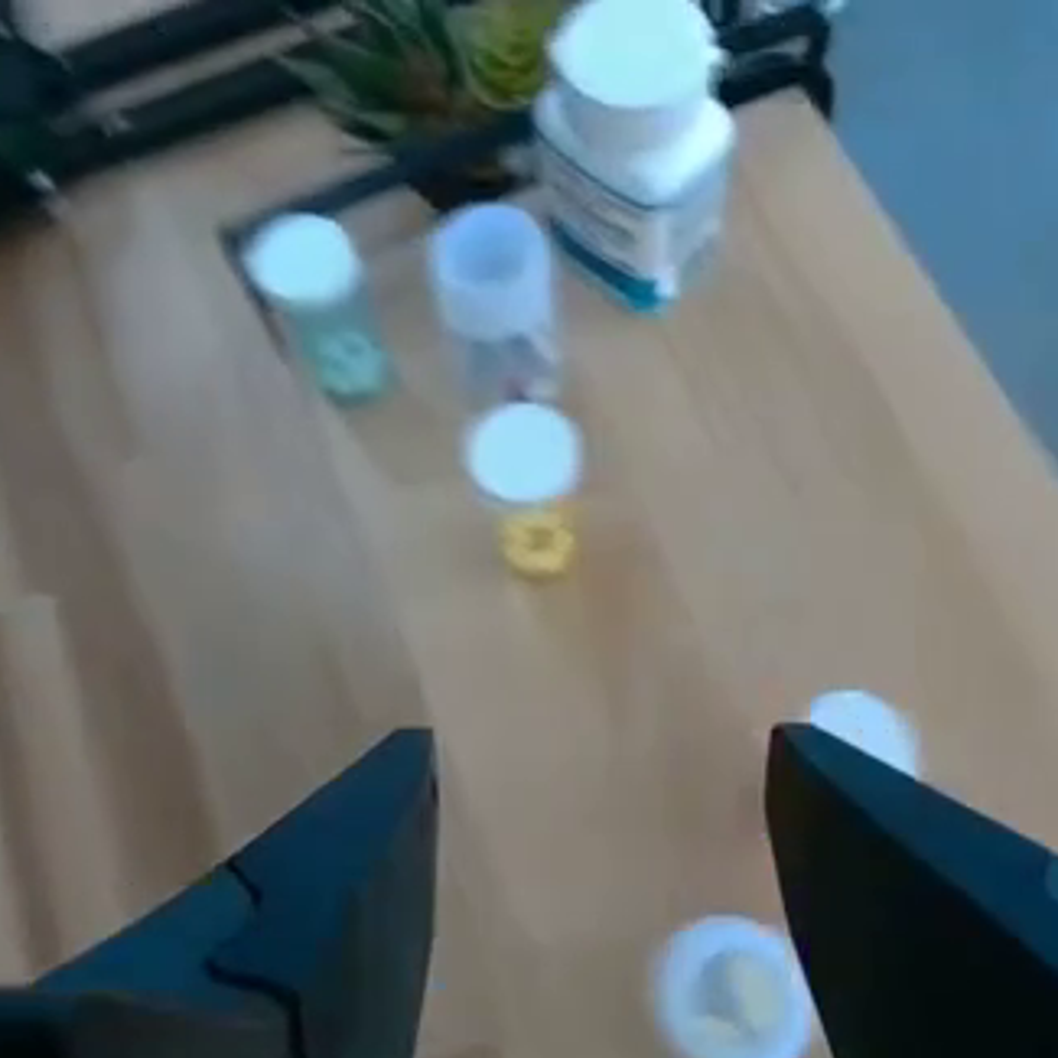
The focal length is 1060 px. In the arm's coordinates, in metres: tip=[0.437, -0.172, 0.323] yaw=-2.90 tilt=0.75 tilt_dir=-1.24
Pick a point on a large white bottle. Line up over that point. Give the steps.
Large white bottle: at (633, 118)
Going straight down, the gripper lands at: (618, 917)
Offset right in the image: about 0.011 m
Offset up in the image: about 0.186 m
Image right, in the arm's axes = (cos(yaw), sin(yaw)) = (cos(-2.90), sin(-2.90)) = (-0.971, -0.239)
Image up, in the arm's axes = (-sin(yaw), cos(yaw)) = (0.239, -0.971)
Move = offset right * image right + offset up * image up = 0.011 * (-0.971, -0.239) + 0.186 * (0.239, -0.971) = (0.034, -0.183) m
Target = tip + move = (0.437, -0.172) + (0.034, -0.183) = (0.471, -0.355) m
Length of the move = sqrt(0.034^2 + (-0.183)^2) = 0.186 m
Lined up to begin with (within 0.02 m)? 0.186 >= 0.02, so no
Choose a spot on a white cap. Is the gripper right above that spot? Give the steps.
White cap: at (297, 255)
Going straight down, the gripper lands at: (618, 917)
Offset right in the image: about -0.078 m
Offset up in the image: about 0.161 m
Image right, in the arm's axes = (cos(yaw), sin(yaw)) = (cos(-2.90), sin(-2.90)) = (-0.971, -0.239)
Image up, in the arm's axes = (-sin(yaw), cos(yaw)) = (0.239, -0.971)
Move = offset right * image right + offset up * image up = -0.078 * (-0.971, -0.239) + 0.161 * (0.239, -0.971) = (0.114, -0.138) m
Target = tip + move = (0.437, -0.172) + (0.114, -0.138) = (0.551, -0.310) m
Length of the move = sqrt(0.114^2 + (-0.138)^2) = 0.179 m
Lined up (within 0.02 m)? 0.179 >= 0.02, so no
